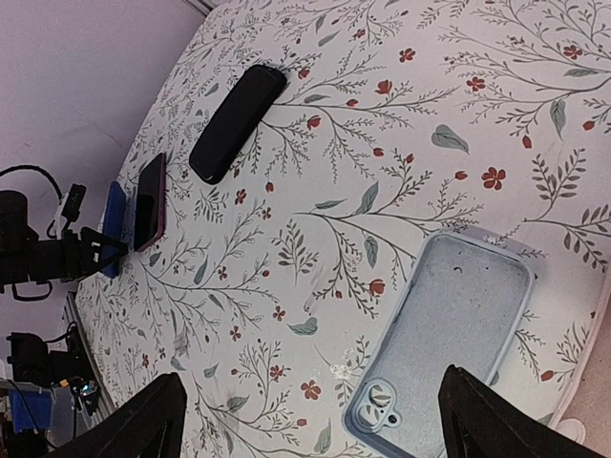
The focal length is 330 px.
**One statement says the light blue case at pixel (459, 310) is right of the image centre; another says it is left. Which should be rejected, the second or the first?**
The second

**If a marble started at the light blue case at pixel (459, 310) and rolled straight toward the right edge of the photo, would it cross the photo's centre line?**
No

